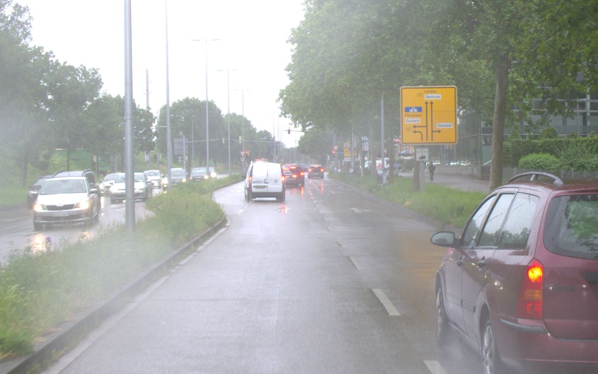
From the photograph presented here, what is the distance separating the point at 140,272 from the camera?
50.7 feet

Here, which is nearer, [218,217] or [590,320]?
[590,320]

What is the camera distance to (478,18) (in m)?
37.0

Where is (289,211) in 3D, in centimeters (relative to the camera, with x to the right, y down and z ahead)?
(-43, 115, 5539)

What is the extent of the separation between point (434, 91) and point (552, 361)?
48958mm

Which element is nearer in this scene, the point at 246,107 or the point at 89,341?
the point at 89,341

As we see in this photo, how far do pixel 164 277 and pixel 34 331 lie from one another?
745 cm

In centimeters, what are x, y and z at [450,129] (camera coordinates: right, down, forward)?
(695, -262, 5499)

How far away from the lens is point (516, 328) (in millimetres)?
6850

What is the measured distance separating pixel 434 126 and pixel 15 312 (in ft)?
152

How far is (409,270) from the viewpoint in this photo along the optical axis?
55088 mm

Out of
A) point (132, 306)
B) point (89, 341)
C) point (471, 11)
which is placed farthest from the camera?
point (471, 11)

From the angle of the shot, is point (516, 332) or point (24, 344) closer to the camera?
point (516, 332)

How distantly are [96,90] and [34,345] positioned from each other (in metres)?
68.3

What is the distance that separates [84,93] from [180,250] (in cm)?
5682

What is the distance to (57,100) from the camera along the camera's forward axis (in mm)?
76059

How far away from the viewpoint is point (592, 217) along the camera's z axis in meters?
6.59

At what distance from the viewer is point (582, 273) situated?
6.57m

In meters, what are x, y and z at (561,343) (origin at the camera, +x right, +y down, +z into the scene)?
(1.44, 0.85, 6.53)

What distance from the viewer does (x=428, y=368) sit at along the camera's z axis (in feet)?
30.1

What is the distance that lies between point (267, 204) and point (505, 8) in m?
26.4

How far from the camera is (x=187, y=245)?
2100cm

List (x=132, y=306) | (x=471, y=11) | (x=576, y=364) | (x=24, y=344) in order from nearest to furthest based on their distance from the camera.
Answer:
1. (x=576, y=364)
2. (x=24, y=344)
3. (x=132, y=306)
4. (x=471, y=11)
